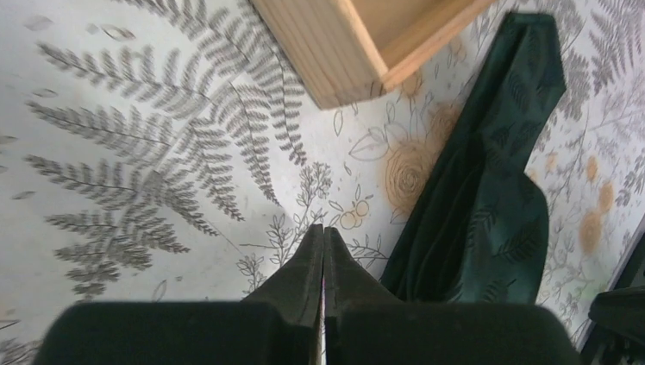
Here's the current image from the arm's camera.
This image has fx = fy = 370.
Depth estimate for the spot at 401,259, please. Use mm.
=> Around 203 mm
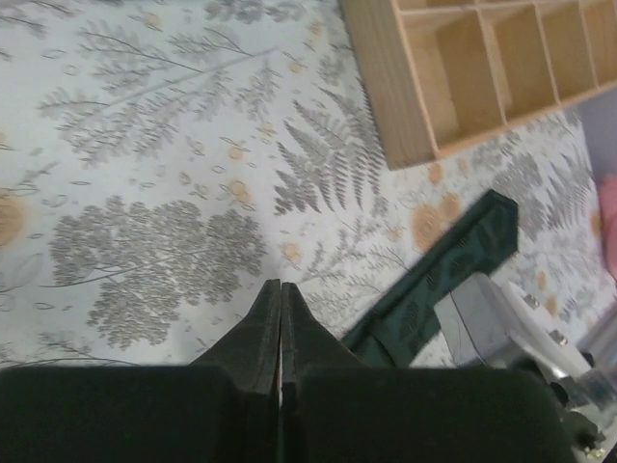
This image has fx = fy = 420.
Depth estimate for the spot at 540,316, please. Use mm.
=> Around 144 mm
